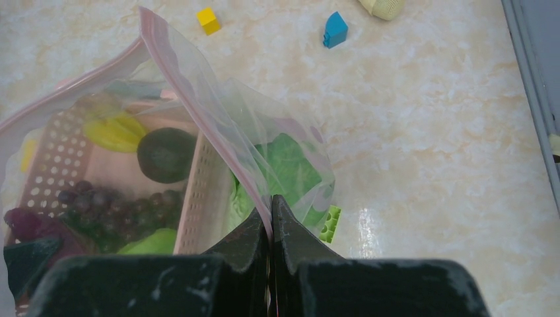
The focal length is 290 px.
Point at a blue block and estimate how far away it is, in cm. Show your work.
Location: (335, 28)
Endpoints: (325, 28), (347, 32)
Span in the image = √((347 - 325)² + (32 - 28)²) = 22 px
Actual span ≈ 3.1 cm
Depth = focal length · actual span / span in the image = 290 · 3.1 / 22 = 40.9 cm
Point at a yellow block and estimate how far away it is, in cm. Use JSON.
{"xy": [209, 22], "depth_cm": 43.2}
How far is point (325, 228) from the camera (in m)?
0.362
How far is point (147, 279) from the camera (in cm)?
3.1
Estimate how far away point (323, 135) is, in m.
0.406
